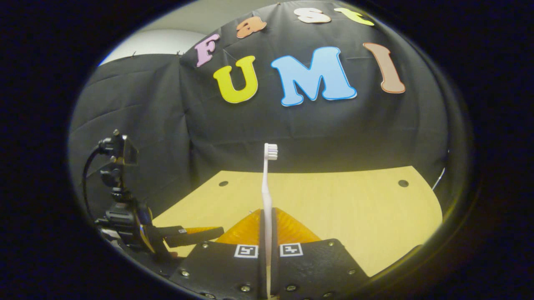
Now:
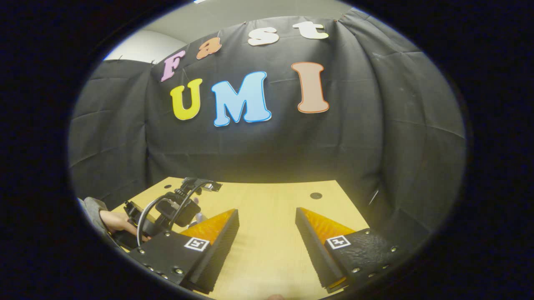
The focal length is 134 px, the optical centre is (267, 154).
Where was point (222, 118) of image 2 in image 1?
[293, 97]
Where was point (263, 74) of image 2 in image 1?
[336, 49]
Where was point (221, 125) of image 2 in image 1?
[292, 104]
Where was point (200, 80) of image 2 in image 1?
[252, 57]
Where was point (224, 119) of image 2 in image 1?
[295, 97]
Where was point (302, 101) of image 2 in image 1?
[384, 80]
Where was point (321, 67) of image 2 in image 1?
[387, 50]
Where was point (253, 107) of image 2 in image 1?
[332, 83]
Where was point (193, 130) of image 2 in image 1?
[252, 113]
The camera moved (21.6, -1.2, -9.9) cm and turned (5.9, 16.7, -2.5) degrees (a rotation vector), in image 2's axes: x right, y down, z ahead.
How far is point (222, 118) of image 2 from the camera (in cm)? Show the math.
In image 1: (293, 97)
Lens distortion: too large to triangulate
Depth ≈ 70.2 cm
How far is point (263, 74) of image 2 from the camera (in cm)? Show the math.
In image 1: (336, 49)
Lens distortion: too large to triangulate
Depth ≈ 56.5 cm
